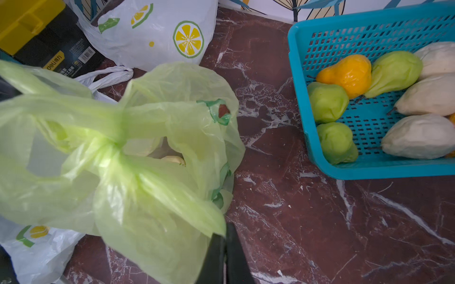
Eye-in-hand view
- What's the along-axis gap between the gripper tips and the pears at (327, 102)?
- ~0.217 meters.
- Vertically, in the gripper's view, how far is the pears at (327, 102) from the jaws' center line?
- Up by 0.018 meters.
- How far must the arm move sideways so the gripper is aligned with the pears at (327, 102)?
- Right by 0.180 meters.
